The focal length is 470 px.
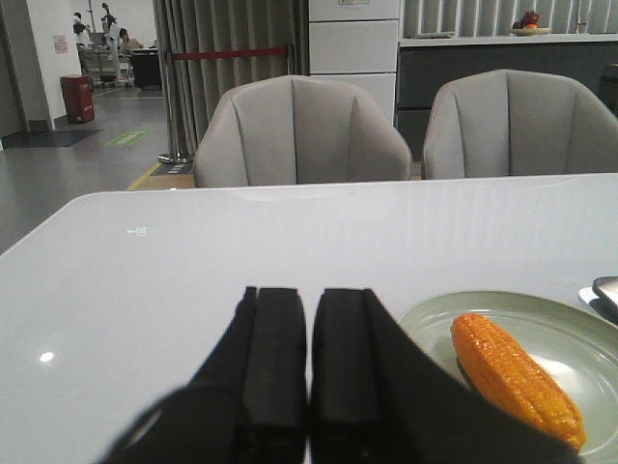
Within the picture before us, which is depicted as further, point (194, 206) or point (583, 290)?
point (194, 206)

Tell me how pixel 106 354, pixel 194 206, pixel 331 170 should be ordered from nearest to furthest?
pixel 106 354
pixel 194 206
pixel 331 170

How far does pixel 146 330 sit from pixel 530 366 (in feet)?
1.101

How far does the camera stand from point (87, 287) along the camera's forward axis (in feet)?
1.763

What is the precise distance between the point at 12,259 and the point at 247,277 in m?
0.298

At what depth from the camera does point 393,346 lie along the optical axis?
0.281 feet

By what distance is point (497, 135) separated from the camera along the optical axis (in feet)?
3.838

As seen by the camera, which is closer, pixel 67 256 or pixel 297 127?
pixel 67 256

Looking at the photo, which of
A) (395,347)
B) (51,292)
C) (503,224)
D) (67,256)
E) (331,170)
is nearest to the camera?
(395,347)

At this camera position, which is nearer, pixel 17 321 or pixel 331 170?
pixel 17 321

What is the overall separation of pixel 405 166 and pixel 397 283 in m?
0.569

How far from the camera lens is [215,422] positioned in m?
0.066

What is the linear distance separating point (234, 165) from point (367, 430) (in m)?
1.018

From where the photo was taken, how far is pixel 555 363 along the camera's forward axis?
0.382m

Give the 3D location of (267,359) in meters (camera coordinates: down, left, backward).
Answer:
(0.027, 0.008, -0.085)

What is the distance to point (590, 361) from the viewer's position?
0.381 m

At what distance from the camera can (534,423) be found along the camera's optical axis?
0.287 meters

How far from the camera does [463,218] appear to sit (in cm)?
70.3

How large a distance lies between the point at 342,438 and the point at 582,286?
1.716 feet

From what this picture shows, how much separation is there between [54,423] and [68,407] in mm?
17

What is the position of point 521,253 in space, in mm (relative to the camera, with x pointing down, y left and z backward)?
(53, -262, -588)

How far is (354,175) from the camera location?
3.661 feet

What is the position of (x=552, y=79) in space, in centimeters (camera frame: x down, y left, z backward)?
(-31.7, -59.0, -116.0)
